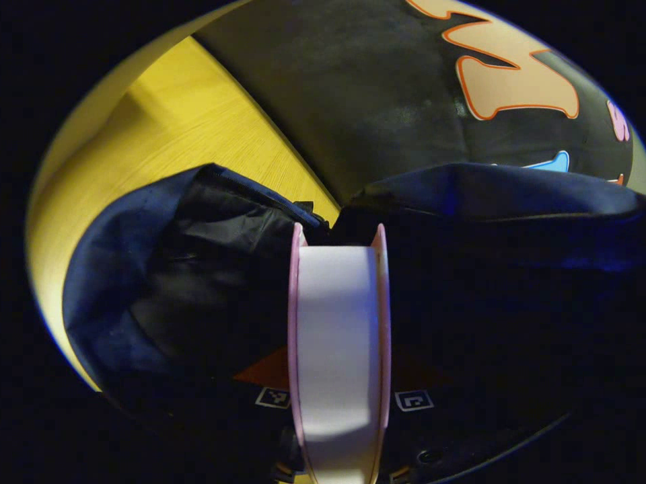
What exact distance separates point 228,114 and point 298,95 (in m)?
0.115

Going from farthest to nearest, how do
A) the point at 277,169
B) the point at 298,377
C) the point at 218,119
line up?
the point at 277,169, the point at 218,119, the point at 298,377

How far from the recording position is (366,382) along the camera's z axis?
58 mm

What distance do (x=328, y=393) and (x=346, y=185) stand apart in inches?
16.79

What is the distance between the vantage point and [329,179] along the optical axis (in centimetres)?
43.2

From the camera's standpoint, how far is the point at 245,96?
0.262m

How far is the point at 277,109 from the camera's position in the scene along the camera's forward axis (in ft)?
0.986

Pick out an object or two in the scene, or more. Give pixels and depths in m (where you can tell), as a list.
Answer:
- open schoolbag (184, 269)
- table (184, 134)
- book (338, 323): 0.069 m

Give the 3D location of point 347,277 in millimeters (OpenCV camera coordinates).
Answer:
(9, 15, 76)

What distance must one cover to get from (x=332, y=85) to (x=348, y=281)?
0.329 meters

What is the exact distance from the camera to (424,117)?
255mm

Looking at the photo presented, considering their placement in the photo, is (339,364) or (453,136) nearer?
(339,364)

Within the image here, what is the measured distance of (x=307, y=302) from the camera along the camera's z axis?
7.3cm

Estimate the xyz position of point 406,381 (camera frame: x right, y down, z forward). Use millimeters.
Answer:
(31, 63, 63)

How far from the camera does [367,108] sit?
269mm

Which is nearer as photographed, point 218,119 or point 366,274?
point 366,274

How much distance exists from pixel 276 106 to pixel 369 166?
0.212m

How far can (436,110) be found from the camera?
238 millimetres
